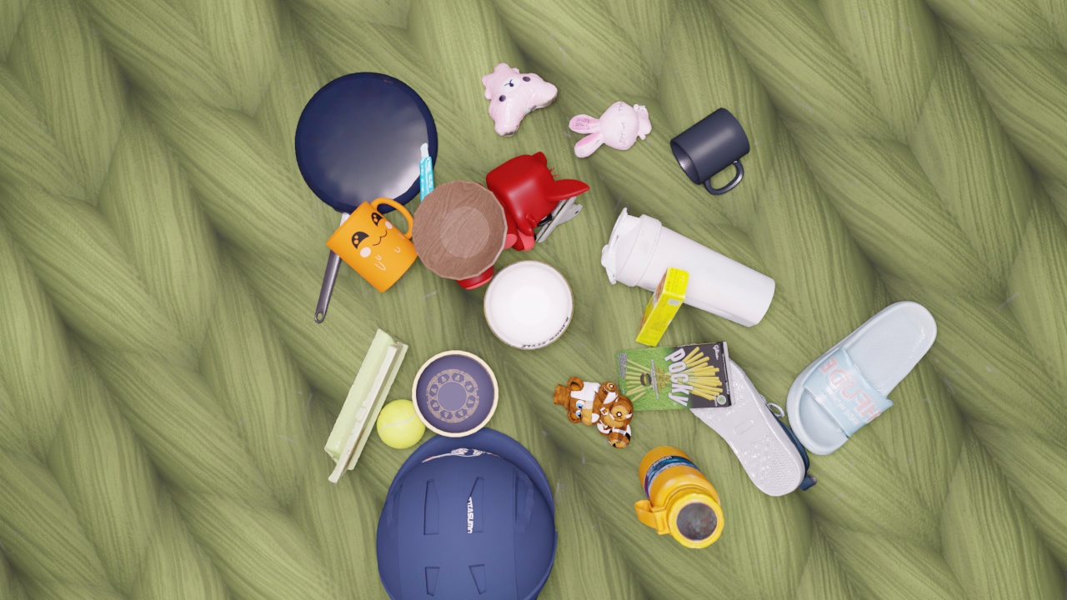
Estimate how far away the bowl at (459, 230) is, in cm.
90.6
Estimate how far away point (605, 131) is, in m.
1.006
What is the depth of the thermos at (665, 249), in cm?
100.6
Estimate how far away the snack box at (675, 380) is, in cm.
100.0
